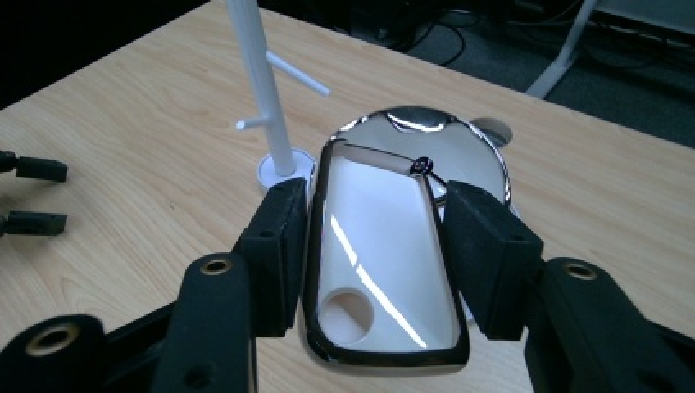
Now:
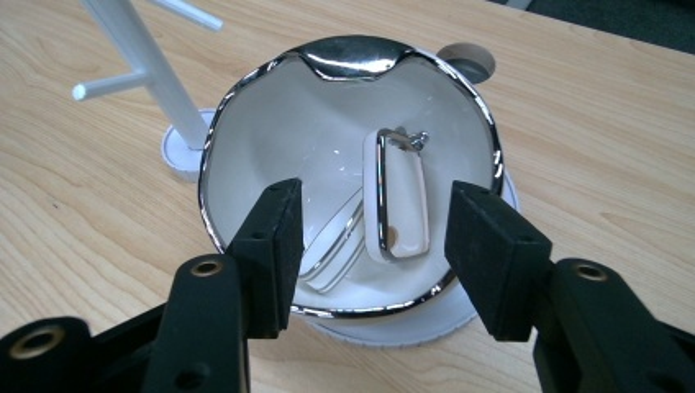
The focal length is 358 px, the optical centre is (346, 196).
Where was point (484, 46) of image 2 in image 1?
[504, 121]
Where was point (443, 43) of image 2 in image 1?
[472, 116]
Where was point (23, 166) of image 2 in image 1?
[149, 176]
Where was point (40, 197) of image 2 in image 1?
[160, 199]
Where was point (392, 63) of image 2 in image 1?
[442, 125]
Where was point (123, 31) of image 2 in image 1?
[266, 91]
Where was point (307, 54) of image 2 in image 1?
[389, 114]
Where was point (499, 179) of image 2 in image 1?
[507, 201]
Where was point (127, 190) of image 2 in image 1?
[226, 201]
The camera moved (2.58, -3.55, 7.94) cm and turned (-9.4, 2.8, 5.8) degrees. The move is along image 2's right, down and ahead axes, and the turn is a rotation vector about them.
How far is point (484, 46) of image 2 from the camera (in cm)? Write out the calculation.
In image 1: (504, 121)
Lens distortion: small
Without the rotation = (504, 121) rotated by (9.4, -2.8, -5.8) degrees = (480, 44)
Shift in x = 480 - 484 = -4 px, too small to triangulate
Depth ≈ 30.5 cm
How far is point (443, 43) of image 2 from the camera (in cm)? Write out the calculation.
In image 1: (472, 116)
Lens distortion: small
Without the rotation = (472, 116) rotated by (9.4, -2.8, -5.8) degrees = (447, 41)
Shift in x = 447 - 443 = 4 px, too small to triangulate
Depth ≈ 31.1 cm
